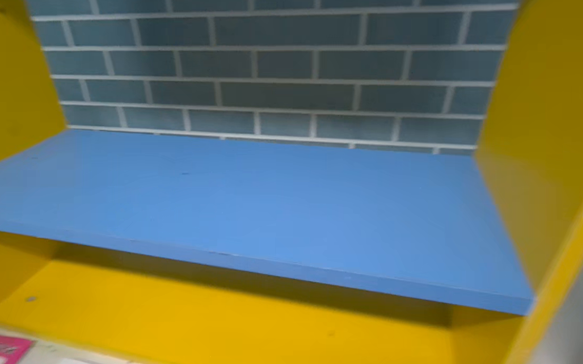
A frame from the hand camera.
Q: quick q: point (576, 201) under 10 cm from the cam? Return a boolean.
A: false
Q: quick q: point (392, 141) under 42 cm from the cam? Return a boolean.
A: false
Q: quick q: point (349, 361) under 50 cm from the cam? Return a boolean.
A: true
